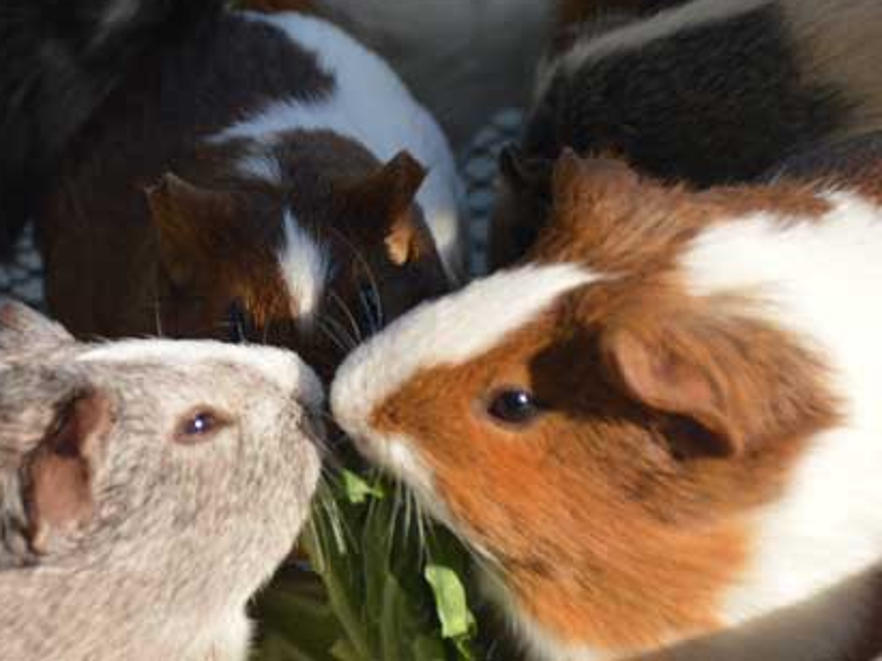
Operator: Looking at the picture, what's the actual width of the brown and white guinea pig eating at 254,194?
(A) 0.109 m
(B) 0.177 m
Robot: A
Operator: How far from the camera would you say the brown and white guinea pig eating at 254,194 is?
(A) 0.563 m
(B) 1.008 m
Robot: A
